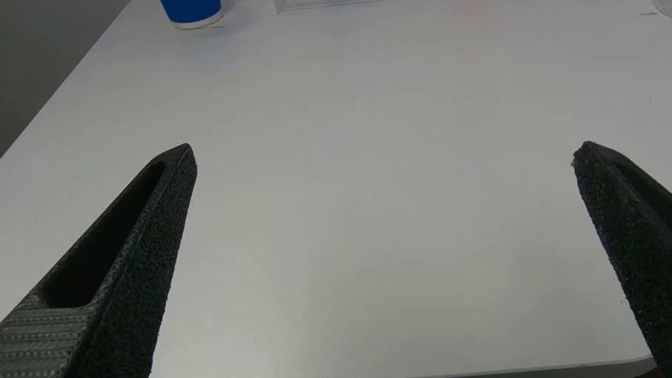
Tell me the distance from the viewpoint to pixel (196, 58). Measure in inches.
18.7 inches

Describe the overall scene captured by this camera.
Two dark, textured gripper fingers reach in from the left and right over a smooth white tabletop. Most of the surface is bare, with a blue and white round object and part of something clear near the top edge. A grey area shows beyond the table on the left.

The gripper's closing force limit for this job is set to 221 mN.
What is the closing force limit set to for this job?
221 mN

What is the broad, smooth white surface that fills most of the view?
A tabletop

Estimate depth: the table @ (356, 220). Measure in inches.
11.5 inches

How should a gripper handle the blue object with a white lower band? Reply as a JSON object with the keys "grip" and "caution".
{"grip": "close gently on opposite sides", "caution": "avoid squeezing hard or tipping it, as it is only partly in view"}

